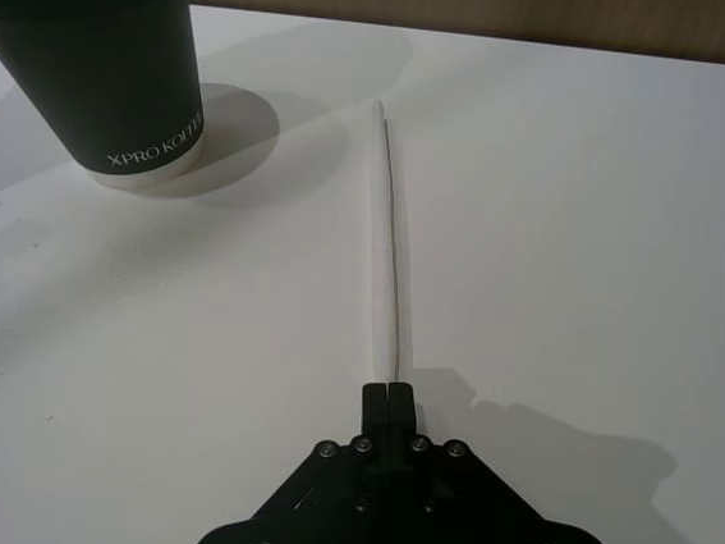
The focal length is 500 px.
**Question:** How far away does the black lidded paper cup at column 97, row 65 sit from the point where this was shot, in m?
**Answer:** Approximately 0.184 meters.

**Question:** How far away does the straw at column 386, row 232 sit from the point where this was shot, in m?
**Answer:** Approximately 0.231 meters.

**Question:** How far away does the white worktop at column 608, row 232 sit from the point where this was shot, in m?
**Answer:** Approximately 0.236 meters.

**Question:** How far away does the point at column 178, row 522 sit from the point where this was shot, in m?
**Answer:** Approximately 0.155 meters.

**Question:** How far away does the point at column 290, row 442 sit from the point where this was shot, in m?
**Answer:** Approximately 0.171 meters.

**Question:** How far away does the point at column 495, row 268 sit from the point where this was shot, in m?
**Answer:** Approximately 0.221 meters.

